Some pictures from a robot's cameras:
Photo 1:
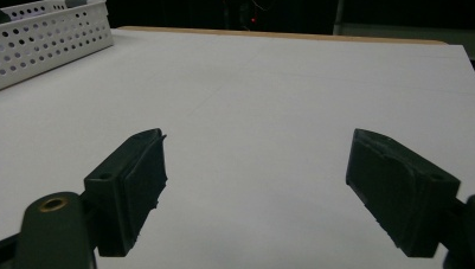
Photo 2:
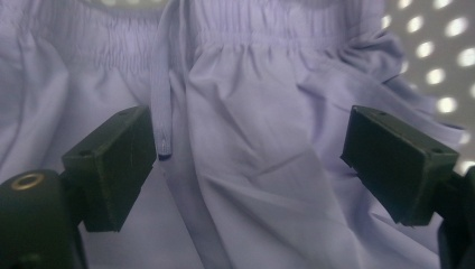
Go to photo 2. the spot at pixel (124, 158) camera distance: 7.7 cm
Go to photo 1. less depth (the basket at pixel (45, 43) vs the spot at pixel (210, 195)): The spot at pixel (210, 195)
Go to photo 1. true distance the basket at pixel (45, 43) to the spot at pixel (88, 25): 9.4 cm
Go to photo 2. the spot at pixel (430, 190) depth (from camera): 7.0 cm
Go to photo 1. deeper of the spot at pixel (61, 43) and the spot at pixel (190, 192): The spot at pixel (61, 43)
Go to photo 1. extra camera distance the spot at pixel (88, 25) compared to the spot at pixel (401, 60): 8.4 cm
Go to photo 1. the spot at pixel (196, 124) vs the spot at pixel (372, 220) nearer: The spot at pixel (372, 220)
